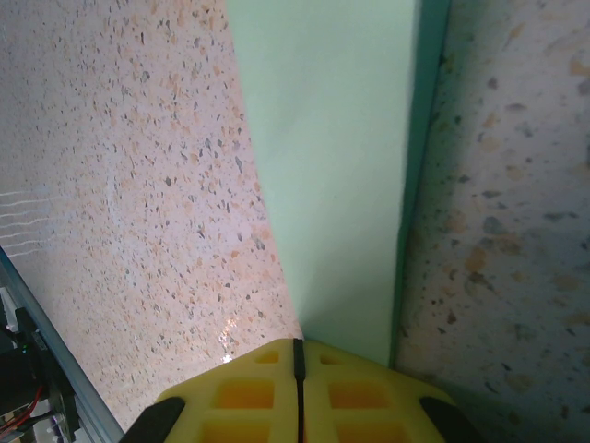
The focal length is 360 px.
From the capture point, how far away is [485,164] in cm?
5.6

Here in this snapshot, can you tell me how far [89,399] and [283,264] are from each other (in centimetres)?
30.7

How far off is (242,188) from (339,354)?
50 mm

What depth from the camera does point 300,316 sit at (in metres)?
0.090

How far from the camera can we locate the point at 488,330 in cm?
6.1

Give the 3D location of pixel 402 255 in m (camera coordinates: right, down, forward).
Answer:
(0.020, 0.006, 0.069)

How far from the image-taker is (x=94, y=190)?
186 millimetres

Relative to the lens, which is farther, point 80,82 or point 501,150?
point 80,82

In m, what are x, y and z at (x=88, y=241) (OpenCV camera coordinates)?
(-0.123, 0.010, 0.212)

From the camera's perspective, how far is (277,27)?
0.250 ft

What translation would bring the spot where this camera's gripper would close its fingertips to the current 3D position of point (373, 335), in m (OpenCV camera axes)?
(0.015, -0.012, -0.018)

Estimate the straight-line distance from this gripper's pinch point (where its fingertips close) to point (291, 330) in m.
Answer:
0.008

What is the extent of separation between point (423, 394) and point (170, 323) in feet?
0.388

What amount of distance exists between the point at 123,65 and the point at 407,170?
0.398 ft

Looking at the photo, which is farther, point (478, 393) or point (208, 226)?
point (208, 226)

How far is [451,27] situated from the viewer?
0.181 feet

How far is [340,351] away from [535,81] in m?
0.063

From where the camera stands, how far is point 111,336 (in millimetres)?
218

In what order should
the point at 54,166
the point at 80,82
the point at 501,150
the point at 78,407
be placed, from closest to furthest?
1. the point at 501,150
2. the point at 80,82
3. the point at 54,166
4. the point at 78,407

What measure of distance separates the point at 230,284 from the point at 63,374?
0.354m

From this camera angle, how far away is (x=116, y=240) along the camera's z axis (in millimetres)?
178

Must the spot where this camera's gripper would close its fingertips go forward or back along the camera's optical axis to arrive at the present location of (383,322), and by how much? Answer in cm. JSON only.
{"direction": "back", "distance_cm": 2.0}

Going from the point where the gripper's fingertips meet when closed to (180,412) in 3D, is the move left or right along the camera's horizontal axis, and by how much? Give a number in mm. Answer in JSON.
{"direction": "left", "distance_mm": 20}

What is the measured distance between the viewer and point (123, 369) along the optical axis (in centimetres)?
21.6

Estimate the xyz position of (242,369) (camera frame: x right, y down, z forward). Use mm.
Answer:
(-11, 29, 72)

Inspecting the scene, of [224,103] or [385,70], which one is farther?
[224,103]

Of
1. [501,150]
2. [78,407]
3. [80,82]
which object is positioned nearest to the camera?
[501,150]
